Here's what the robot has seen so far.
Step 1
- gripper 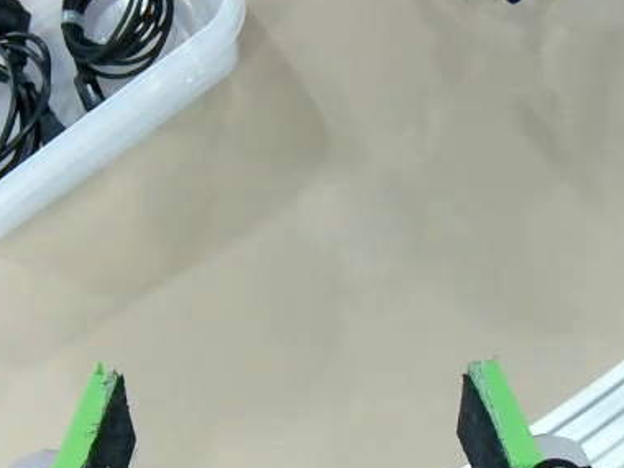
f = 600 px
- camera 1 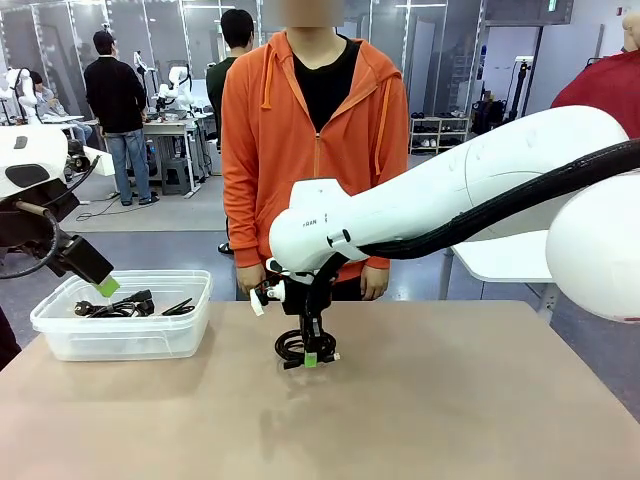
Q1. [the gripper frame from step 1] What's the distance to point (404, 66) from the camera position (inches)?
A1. approx. 17.9 inches

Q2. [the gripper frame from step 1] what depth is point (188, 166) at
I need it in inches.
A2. approx. 18.1 inches

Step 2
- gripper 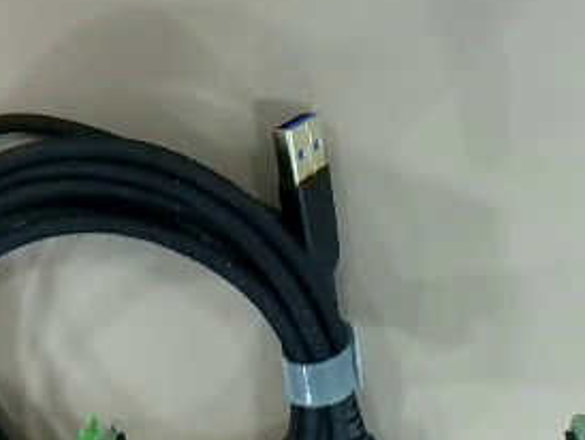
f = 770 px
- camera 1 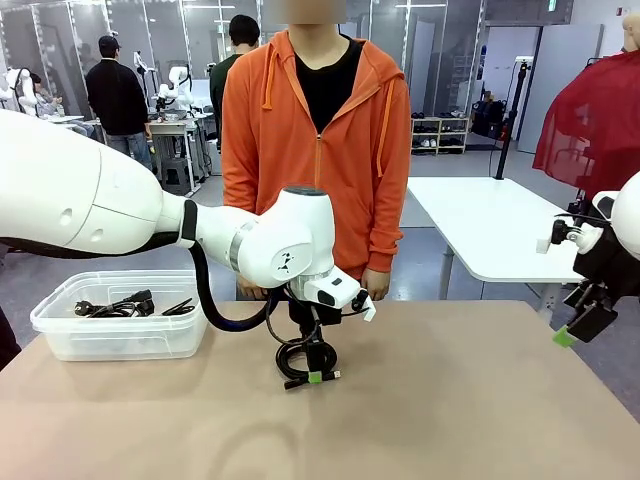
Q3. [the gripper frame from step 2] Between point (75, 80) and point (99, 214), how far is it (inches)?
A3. approx. 1.3 inches

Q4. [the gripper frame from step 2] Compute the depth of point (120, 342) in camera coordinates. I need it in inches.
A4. approx. 7.4 inches

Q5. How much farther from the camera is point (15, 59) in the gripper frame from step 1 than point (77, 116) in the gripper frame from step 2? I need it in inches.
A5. 10.2 inches

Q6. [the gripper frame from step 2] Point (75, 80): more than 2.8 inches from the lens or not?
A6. yes

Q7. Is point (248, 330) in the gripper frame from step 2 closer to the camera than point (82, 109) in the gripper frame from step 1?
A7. yes

